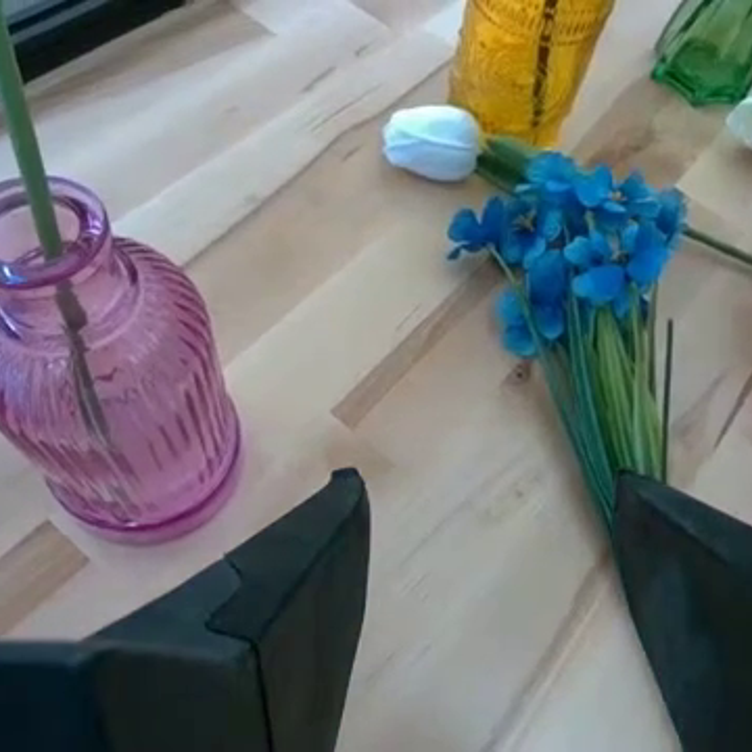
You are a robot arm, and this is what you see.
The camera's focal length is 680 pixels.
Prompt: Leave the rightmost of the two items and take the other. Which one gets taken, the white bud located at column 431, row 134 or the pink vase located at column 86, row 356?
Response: The pink vase.

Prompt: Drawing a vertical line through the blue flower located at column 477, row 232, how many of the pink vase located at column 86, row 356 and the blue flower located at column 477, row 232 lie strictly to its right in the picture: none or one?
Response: None.

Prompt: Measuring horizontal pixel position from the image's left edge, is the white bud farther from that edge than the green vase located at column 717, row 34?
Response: No.

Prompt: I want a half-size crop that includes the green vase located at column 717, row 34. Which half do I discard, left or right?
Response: Left.

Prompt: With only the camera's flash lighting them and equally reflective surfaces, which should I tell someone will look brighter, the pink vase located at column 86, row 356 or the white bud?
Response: The pink vase.

